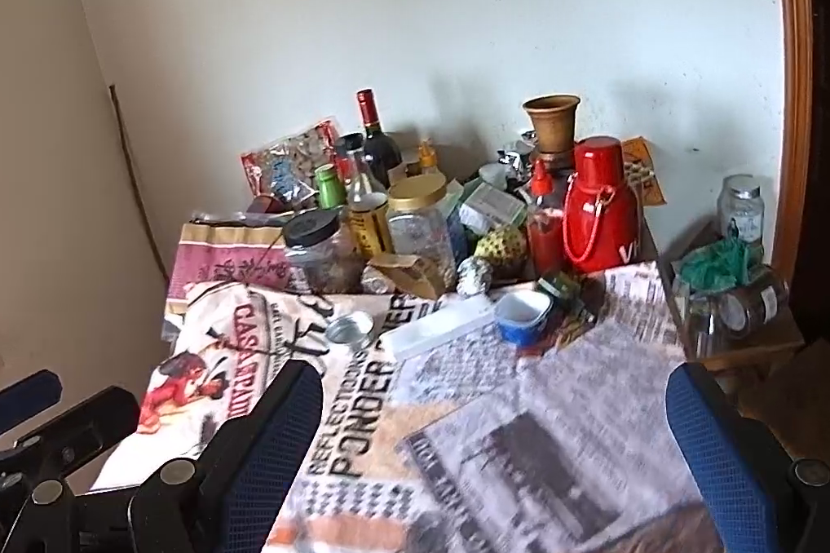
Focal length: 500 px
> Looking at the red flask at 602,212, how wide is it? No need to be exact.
4 in
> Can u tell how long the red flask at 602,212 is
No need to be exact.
7 in
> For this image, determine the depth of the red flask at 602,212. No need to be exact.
25 in
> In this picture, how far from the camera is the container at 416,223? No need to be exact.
28 in
